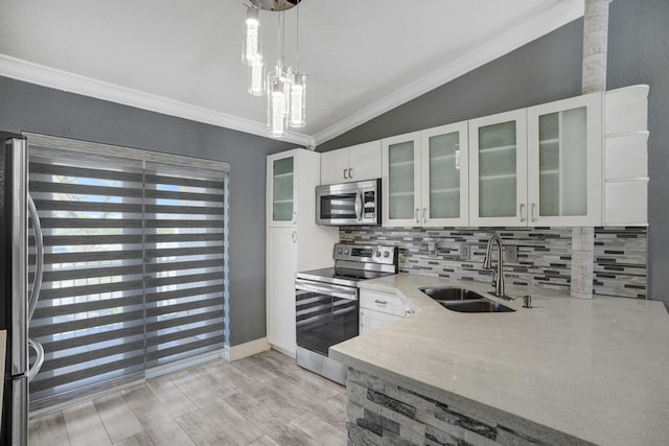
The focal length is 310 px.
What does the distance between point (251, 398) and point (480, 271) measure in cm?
214

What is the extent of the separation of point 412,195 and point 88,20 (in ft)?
8.10

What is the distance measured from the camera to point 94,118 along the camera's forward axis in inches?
96.8

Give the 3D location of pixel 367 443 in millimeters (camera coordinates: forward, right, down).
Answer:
(1092, 115, 770)

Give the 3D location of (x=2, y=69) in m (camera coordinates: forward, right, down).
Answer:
(2.07, -2.19, -1.02)

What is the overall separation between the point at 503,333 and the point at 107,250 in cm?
284

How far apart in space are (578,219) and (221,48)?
259cm

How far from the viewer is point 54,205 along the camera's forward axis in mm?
2303

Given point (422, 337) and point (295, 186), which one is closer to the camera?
point (422, 337)

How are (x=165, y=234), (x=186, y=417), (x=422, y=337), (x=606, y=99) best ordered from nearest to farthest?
(x=422, y=337) → (x=606, y=99) → (x=186, y=417) → (x=165, y=234)

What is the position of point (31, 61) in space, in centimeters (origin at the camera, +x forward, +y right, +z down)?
(211, -204, -109)

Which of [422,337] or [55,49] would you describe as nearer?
[422,337]

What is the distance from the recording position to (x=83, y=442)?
203 centimetres

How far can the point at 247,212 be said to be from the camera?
3.39 m

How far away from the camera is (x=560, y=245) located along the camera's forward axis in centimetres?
221

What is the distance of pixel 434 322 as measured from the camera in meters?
1.47

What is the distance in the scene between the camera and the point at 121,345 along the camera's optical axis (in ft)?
8.63

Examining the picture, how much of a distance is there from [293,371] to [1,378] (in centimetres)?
235

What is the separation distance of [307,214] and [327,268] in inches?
25.3

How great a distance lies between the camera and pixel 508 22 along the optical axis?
7.36ft

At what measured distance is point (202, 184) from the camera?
10.2ft

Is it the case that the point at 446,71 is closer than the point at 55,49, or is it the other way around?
the point at 55,49

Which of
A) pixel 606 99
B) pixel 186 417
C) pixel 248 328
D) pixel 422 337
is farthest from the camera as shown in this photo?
pixel 248 328
